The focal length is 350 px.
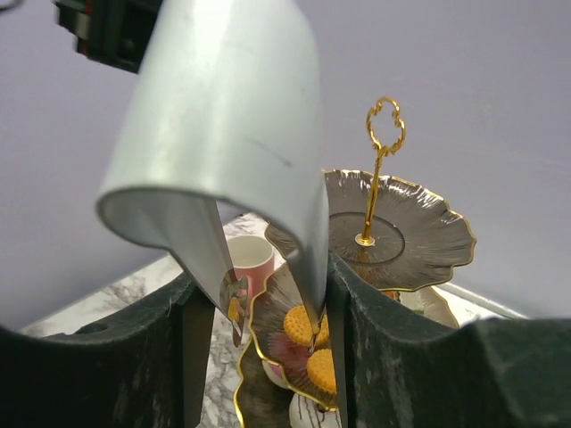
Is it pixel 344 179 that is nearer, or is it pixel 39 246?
pixel 344 179

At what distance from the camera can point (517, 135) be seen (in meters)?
0.47

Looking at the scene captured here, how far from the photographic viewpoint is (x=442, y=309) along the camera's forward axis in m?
0.35

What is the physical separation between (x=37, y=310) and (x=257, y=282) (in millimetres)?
368

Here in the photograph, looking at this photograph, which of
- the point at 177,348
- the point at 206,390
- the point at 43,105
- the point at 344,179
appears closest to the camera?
the point at 177,348

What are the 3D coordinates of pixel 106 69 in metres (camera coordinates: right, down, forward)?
(-0.272, -0.221, 0.518)

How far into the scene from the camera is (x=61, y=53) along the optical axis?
0.47 meters

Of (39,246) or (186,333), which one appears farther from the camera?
(39,246)

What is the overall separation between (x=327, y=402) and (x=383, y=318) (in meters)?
0.22

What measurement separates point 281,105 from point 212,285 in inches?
2.50

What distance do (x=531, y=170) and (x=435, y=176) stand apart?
129 mm

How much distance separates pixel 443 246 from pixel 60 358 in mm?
278

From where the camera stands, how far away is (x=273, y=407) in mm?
389

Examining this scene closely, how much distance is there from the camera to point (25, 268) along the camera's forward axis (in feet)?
1.71

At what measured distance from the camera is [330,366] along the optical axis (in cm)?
29.9

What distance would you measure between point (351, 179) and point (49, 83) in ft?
1.42

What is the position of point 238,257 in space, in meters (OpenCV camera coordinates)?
(-0.077, 0.063, 0.544)

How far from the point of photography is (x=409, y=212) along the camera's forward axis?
32.3 cm

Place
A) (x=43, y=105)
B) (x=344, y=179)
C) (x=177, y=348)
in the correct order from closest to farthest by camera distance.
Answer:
(x=177, y=348) < (x=344, y=179) < (x=43, y=105)

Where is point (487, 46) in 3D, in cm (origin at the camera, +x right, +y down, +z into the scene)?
(26.0, -22.2, 45.1)

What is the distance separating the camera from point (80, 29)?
0.14m

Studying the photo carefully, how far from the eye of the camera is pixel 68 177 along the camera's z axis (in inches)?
20.73

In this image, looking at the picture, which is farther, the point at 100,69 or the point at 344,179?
the point at 100,69
